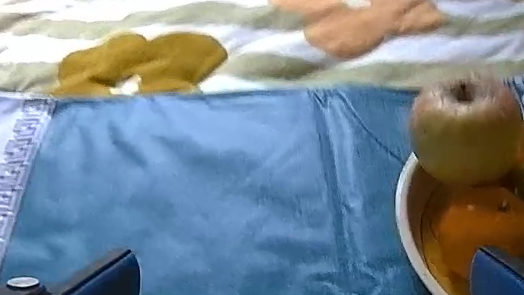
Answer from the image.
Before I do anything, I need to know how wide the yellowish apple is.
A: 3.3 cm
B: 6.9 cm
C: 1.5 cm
B: 6.9 cm
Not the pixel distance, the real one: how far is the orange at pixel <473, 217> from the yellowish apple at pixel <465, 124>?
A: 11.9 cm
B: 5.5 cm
B: 5.5 cm
